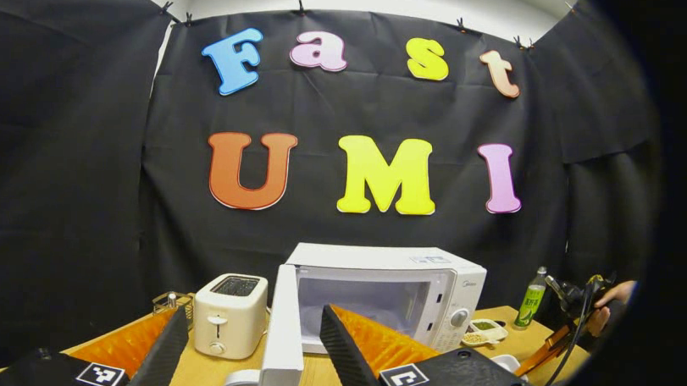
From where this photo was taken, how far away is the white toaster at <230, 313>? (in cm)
39 cm.
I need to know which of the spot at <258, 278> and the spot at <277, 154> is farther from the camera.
The spot at <277, 154>.
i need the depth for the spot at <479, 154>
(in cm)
92 cm.
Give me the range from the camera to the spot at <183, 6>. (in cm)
89 cm.
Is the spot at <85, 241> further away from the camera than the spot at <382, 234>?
No.
